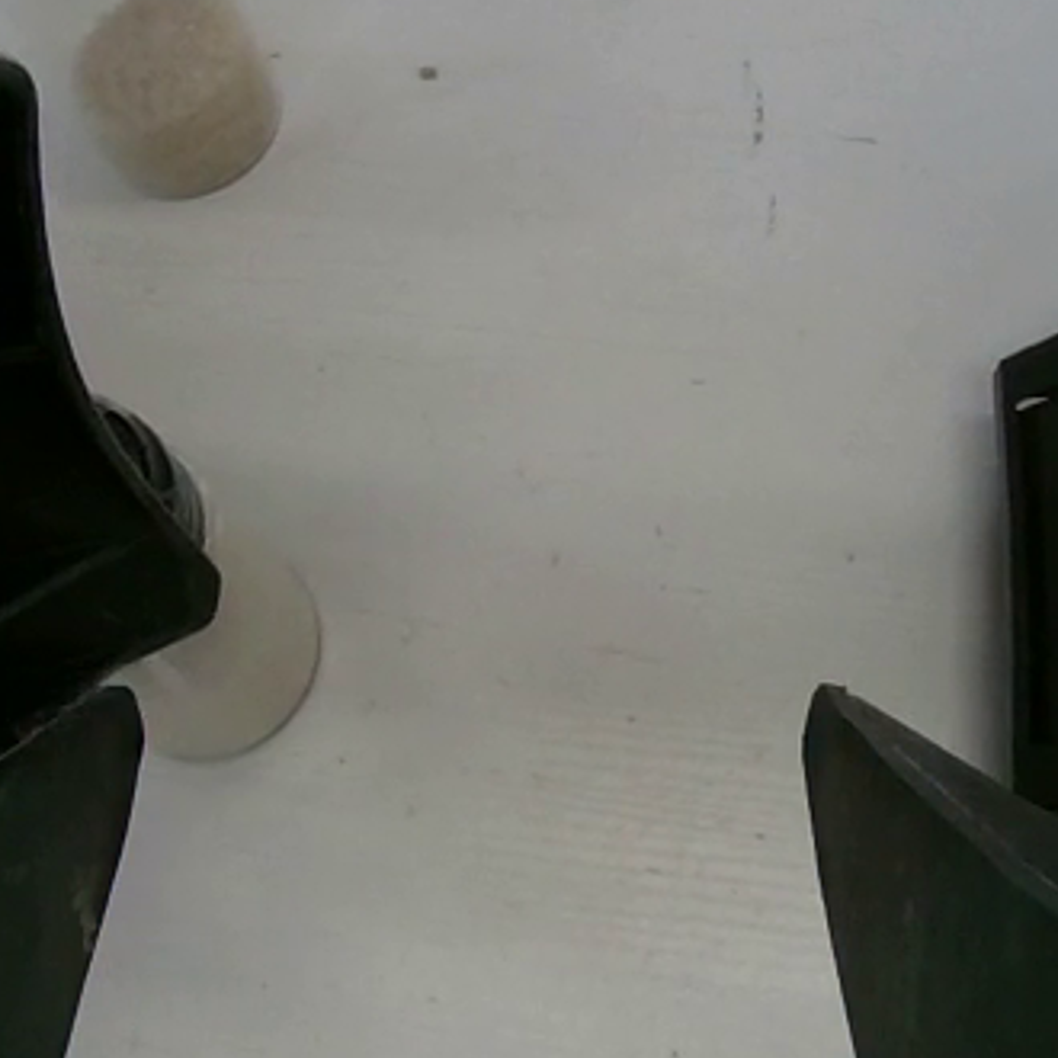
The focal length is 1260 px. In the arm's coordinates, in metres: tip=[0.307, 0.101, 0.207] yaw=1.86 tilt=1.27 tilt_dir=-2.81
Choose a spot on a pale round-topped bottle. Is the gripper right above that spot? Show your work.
Pale round-topped bottle: at (177, 84)
Going straight down, the gripper lands at: (595, 920)
Offset right in the picture ≈ -0.121 m
Offset up in the picture ≈ 0.243 m
Picture right, in the arm's axes = (cos(yaw), sin(yaw)) = (cos(1.86), sin(1.86)) = (-0.285, 0.958)
Picture up, in the arm's axes = (-sin(yaw), cos(yaw)) = (-0.958, -0.285)
Move = offset right × picture right + offset up × picture up = -0.121 × (-0.285, 0.958) + 0.243 × (-0.958, -0.285) = (-0.198, -0.185) m
New position = tip + move = (0.307, 0.101) + (-0.198, -0.185) = (0.109, -0.084) m
Length of the move = √((-0.198)² + (-0.185)²) = 0.271 m
Lined up (within 0.02 m)? 0.271 ≥ 0.02, so no
